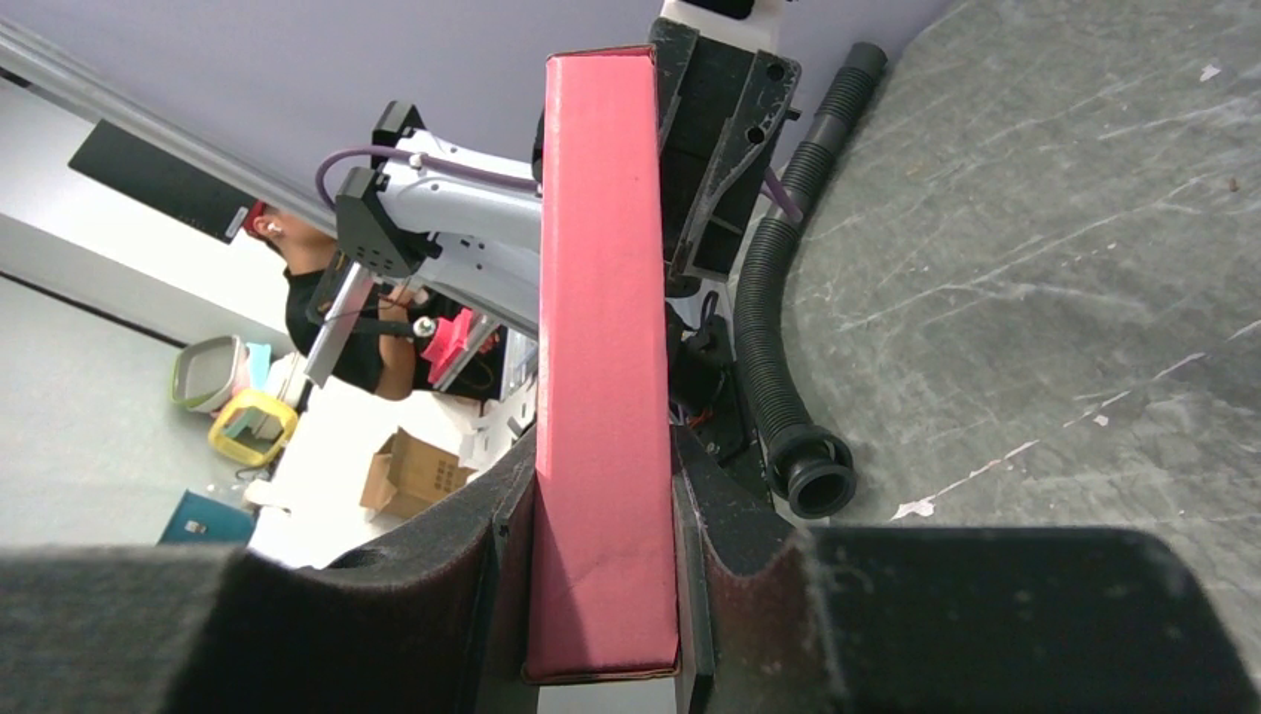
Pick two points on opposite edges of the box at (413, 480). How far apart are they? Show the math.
Physical span ≈ 32.7 cm
Edge pixels: (397, 515), (431, 445)
Span in pixels = √((431 − 397)² + (515 − 445)²) = 78 px
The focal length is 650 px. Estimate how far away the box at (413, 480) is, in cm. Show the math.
Distance = focal length × physical span / span in pixels = 650 × 32.7 / 78 = 272.5 cm
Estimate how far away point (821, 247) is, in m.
0.690
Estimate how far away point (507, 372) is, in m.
1.268
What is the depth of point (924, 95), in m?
0.668
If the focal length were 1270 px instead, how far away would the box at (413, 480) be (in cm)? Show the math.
Distance = focal length × physical span / span in pixels = 1270 × 32.7 / 78 = 532.4 cm
